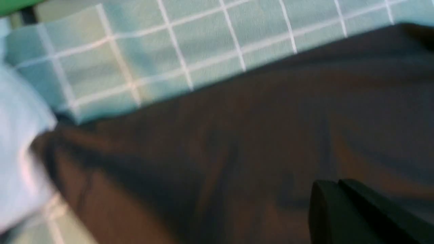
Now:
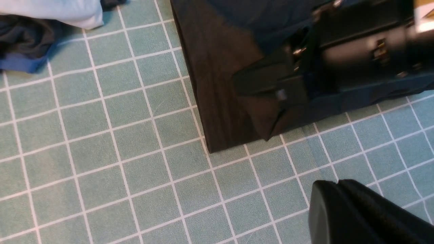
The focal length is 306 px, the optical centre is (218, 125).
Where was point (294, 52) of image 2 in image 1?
moved
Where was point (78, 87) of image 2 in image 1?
out of view
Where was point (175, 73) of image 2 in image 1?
out of view
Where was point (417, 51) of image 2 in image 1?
moved
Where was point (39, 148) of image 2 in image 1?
out of view
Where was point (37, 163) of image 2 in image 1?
out of view
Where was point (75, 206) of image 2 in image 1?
out of view
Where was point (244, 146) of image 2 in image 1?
out of view
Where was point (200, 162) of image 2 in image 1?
out of view
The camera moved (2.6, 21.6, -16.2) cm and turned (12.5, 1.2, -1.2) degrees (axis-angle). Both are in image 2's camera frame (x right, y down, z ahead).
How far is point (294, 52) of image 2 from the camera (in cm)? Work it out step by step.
In image 1: it moved, so can't triangulate
Depth ≈ 22.9 cm
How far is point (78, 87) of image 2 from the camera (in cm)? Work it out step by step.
In image 1: out of view, so can't triangulate
Depth ≈ 35.5 cm
